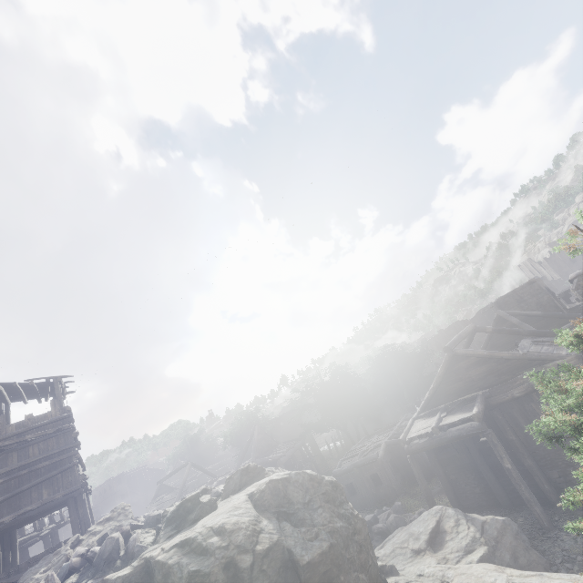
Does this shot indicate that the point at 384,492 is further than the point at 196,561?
Yes

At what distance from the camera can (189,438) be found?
66.8m

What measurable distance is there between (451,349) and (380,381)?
2339 centimetres

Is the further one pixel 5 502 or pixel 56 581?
pixel 5 502

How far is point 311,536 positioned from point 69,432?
13.6 meters

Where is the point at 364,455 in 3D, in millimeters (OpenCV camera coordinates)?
(6093, 13661, 24219)

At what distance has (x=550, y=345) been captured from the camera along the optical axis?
14.9 metres

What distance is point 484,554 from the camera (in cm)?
1048

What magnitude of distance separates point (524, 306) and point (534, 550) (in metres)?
28.2

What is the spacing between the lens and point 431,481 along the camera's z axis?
68.6 ft

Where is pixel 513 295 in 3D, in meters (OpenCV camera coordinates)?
(24.90, 0.46, 32.72)

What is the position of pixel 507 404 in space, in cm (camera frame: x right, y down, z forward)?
(1091, 572, 1470)

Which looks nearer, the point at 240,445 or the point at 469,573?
the point at 469,573

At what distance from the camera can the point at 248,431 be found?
46906mm

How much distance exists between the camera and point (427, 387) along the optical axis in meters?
35.2

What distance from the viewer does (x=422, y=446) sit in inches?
610

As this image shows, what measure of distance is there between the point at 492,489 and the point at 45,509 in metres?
21.0

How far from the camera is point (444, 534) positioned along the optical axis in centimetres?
1193

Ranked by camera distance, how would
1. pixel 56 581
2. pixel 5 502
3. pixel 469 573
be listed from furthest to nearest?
pixel 5 502 → pixel 469 573 → pixel 56 581

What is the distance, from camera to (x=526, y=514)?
13.4 metres

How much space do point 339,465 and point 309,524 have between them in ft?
66.2

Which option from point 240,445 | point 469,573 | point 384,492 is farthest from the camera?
point 240,445

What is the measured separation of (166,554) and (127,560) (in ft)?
6.85
